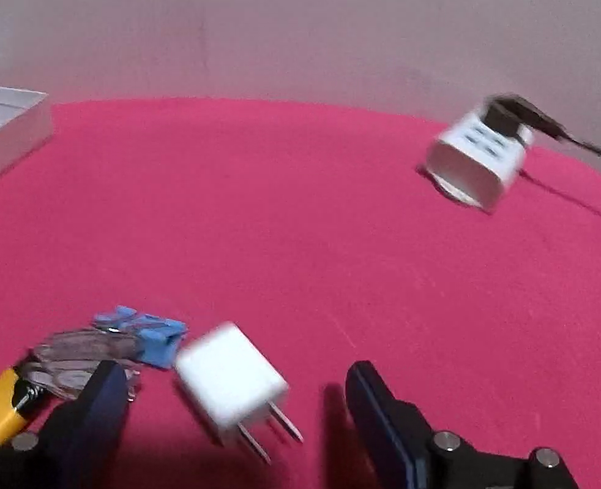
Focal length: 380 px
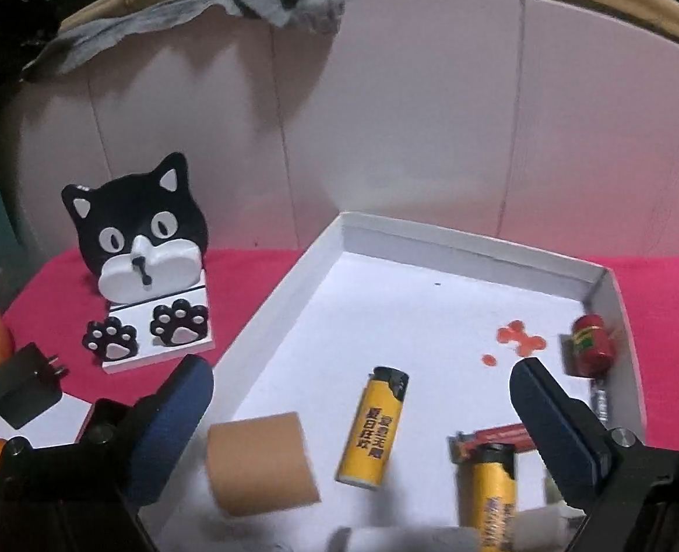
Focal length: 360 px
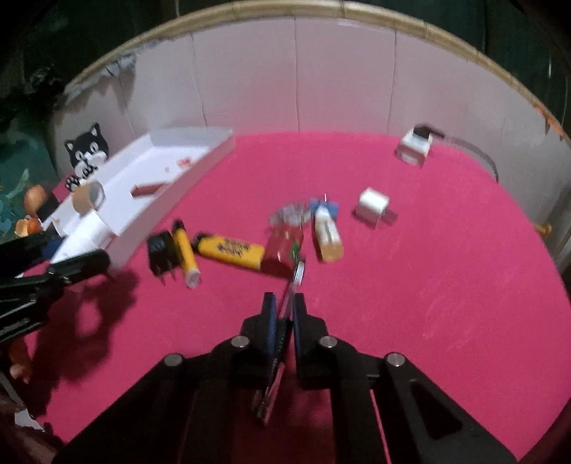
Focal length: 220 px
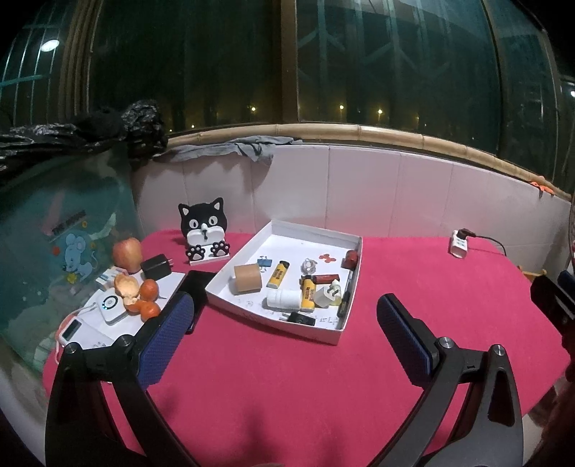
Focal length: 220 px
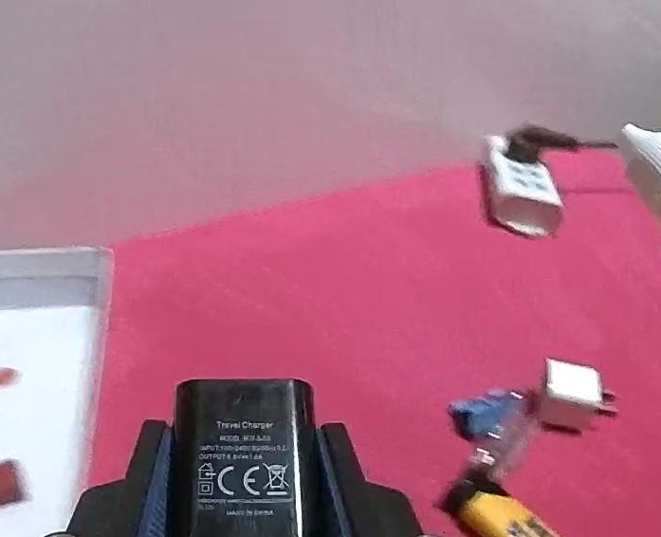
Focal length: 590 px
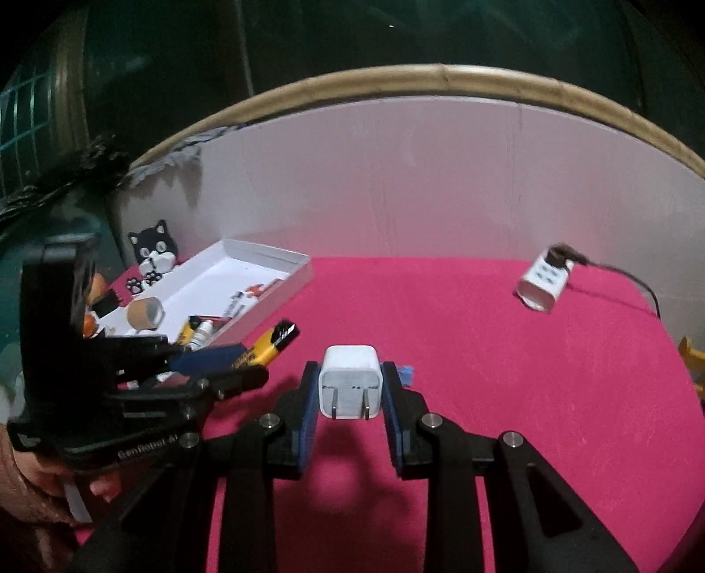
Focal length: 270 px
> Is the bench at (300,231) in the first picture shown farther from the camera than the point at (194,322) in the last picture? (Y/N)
N
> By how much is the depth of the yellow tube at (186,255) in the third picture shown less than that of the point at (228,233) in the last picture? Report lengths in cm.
31 cm
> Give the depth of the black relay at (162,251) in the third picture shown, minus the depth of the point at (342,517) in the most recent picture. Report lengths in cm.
4 cm
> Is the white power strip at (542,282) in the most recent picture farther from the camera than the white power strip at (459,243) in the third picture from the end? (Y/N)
N
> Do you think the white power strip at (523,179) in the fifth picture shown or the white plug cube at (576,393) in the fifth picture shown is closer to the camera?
the white plug cube
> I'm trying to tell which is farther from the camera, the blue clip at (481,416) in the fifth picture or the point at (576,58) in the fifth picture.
the point at (576,58) in the fifth picture
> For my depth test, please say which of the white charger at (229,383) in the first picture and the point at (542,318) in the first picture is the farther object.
the point at (542,318) in the first picture
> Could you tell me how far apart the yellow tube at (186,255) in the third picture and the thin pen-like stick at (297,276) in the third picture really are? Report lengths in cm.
10 cm
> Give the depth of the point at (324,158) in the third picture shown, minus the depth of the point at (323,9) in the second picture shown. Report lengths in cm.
13 cm
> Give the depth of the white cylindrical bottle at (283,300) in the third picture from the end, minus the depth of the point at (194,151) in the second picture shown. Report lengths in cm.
8 cm
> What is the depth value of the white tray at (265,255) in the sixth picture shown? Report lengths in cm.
45 cm
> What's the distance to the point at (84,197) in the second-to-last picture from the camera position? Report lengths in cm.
38 cm
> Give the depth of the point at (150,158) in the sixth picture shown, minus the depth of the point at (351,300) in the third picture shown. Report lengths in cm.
27 cm
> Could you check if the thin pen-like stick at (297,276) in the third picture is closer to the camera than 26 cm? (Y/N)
Y
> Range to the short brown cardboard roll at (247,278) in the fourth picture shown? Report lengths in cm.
41 cm
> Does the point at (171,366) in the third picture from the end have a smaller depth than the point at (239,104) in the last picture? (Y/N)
Y
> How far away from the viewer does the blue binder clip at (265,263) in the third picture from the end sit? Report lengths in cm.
50 cm
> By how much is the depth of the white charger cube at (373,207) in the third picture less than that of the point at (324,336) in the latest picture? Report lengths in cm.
10 cm
